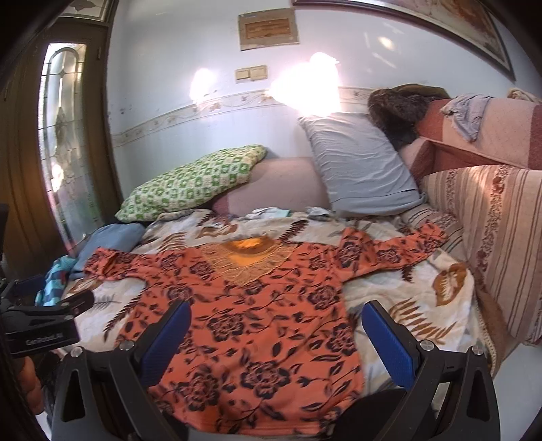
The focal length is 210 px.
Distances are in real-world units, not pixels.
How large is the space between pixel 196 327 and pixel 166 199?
0.629 meters

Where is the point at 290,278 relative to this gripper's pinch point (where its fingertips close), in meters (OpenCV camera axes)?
(0.036, 0.057, 0.363)

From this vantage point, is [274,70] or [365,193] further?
[274,70]

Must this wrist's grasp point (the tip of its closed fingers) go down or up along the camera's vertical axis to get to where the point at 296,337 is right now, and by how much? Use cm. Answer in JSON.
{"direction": "down", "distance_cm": 13.2}

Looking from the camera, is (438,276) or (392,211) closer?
(438,276)

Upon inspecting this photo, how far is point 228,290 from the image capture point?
453 mm

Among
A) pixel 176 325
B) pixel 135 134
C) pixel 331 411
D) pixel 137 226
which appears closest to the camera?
pixel 176 325

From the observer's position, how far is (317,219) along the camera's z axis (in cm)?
76.8

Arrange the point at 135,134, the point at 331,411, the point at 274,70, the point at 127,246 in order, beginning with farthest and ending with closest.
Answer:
the point at 135,134 → the point at 274,70 → the point at 127,246 → the point at 331,411

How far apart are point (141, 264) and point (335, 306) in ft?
1.859

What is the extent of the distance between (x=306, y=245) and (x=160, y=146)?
114.8cm

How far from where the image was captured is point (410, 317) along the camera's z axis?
13.07 inches

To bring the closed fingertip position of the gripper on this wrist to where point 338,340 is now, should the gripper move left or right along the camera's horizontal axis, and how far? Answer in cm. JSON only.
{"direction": "right", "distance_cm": 11.0}

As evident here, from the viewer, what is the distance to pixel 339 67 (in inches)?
30.73

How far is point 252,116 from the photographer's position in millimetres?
982

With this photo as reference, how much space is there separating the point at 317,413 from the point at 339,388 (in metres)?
0.051

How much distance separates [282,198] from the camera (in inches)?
33.17

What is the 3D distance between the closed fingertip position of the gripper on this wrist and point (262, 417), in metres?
0.246

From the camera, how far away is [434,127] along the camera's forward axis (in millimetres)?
577

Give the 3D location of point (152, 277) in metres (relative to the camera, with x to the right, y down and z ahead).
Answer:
(-0.332, 0.104, 0.489)

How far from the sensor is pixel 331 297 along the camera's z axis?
0.412 meters

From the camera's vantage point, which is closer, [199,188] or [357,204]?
[357,204]

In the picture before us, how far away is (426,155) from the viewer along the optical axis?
0.655 m

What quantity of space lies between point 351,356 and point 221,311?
0.267 m

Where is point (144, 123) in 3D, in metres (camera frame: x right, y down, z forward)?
(-0.866, -0.768, 1.030)

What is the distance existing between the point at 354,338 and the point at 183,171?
2.954ft

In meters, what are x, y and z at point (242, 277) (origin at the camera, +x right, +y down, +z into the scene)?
(-0.081, 0.095, 0.511)
